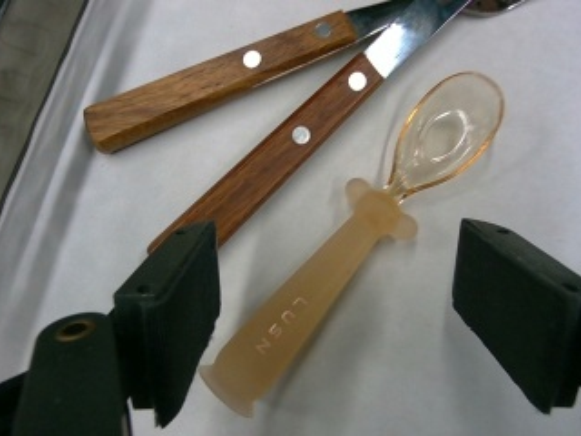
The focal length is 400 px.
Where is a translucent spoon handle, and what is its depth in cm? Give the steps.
Location: (256, 355)
Endpoints: (220, 398), (396, 208)
Apparent size = √((396 - 220)² + (398 - 208)²) = 259 px
Actual size ≈ 7.9 cm
Depth = focal length · actual size / apparent size = 400 · 7.9 / 259 = 12.2 cm
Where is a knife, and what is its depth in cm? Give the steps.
Location: (231, 202)
Endpoints: (296, 111), (323, 141)
Apparent size = √((323 - 296)² + (141 - 111)²) = 40 px
Actual size ≈ 1.3 cm
Depth = focal length · actual size / apparent size = 400 · 1.3 / 40 = 13.0 cm
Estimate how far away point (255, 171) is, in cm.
12.8
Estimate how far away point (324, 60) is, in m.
0.149
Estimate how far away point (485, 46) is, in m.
0.151
